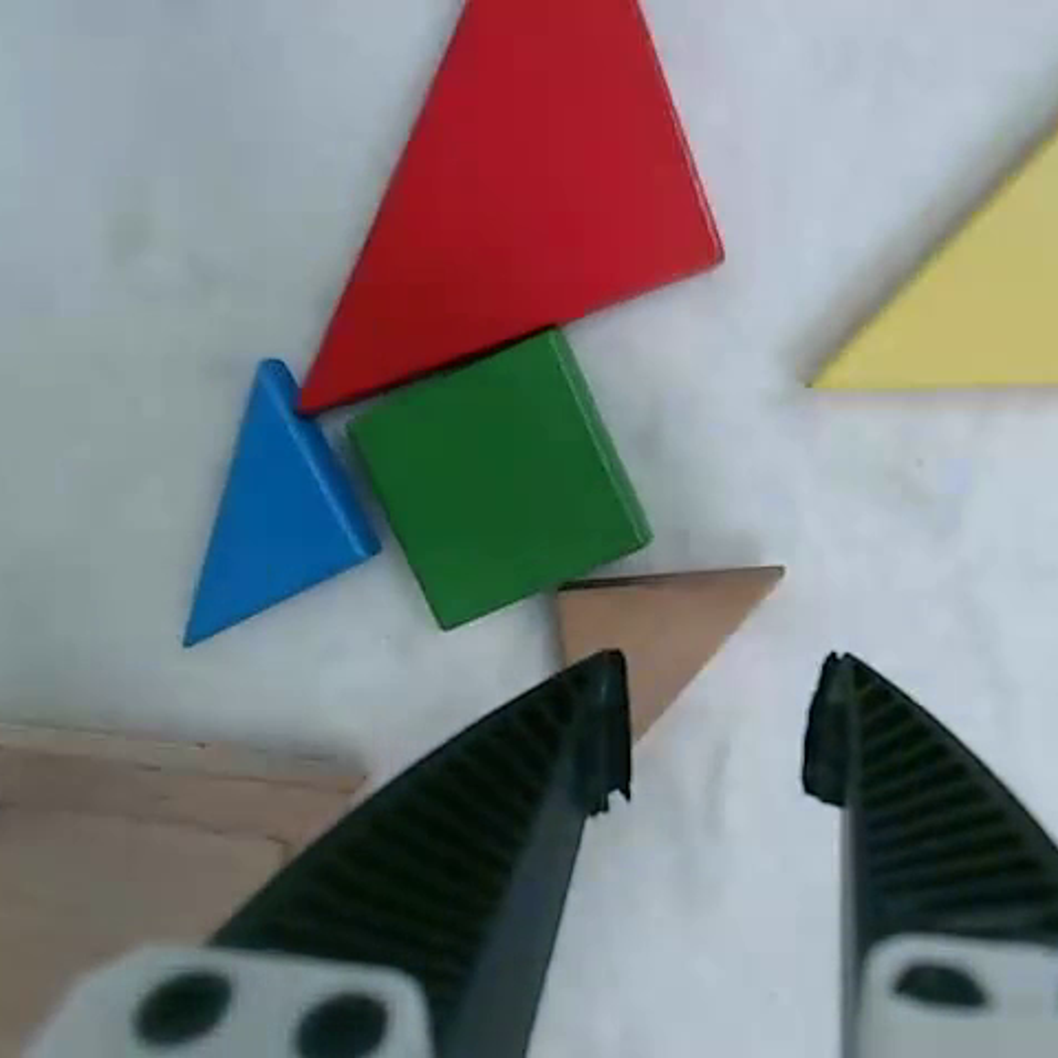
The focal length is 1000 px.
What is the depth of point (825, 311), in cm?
15.3
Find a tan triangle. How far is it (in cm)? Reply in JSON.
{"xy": [651, 629], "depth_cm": 15.6}
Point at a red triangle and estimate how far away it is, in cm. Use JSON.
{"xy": [525, 186], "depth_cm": 14.6}
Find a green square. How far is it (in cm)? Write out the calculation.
Position in the image: (503, 472)
Endpoints: (449, 372), (546, 589)
Size in pixels = √((546 − 449)² + (589 − 372)²) = 238 px
Real size ≈ 3.7 cm
Distance = focal length × real size ÷ size in pixels = 1000 × 3.7 ÷ 238 = 15.5 cm
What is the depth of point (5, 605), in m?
0.174
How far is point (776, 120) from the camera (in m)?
0.148
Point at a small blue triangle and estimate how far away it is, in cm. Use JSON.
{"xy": [276, 503], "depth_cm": 15.5}
